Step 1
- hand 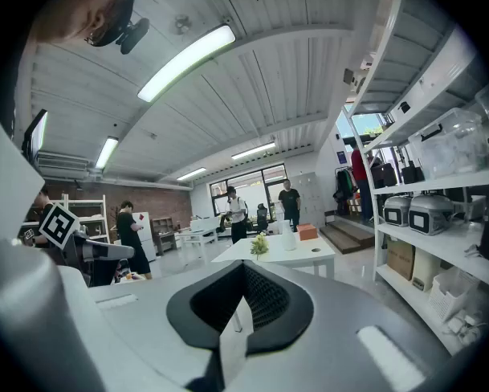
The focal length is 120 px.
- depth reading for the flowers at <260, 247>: 0.81 m
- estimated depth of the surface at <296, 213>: 2.80 m
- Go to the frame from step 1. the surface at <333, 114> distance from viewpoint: 1.93 m
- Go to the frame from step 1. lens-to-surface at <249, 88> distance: 1.53 m
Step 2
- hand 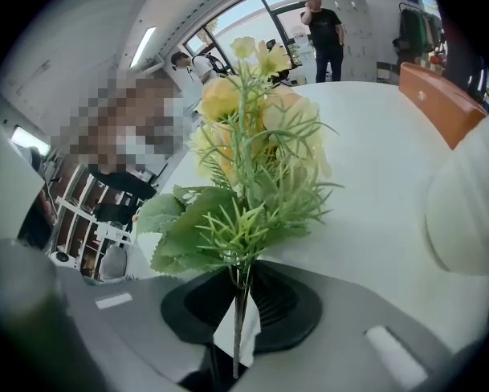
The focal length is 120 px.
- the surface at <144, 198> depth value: 1.59 m
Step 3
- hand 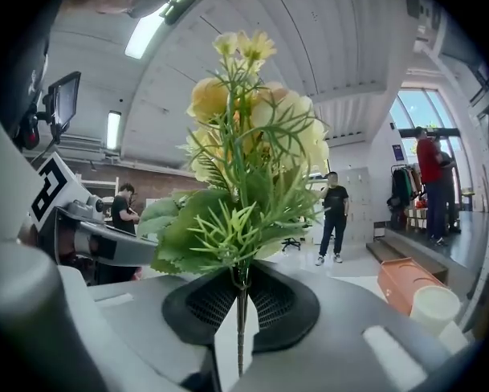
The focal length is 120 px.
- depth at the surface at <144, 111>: 1.54 m
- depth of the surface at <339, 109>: 1.78 m
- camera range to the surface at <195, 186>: 4.66 m
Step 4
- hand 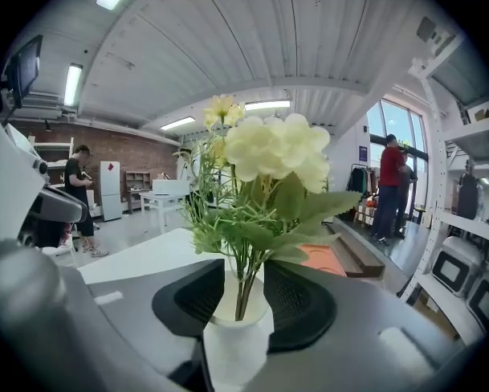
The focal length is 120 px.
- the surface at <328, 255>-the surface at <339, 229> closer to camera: the surface at <328, 255>
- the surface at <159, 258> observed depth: 0.37 m
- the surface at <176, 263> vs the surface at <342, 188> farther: the surface at <342, 188>
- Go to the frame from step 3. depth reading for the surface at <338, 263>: 1.58 m
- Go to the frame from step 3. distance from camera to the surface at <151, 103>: 1.43 m
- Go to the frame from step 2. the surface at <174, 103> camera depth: 1.32 m
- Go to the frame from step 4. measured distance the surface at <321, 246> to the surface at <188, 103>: 3.07 m
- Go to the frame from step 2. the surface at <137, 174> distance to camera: 2.36 m
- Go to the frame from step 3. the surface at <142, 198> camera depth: 3.04 m
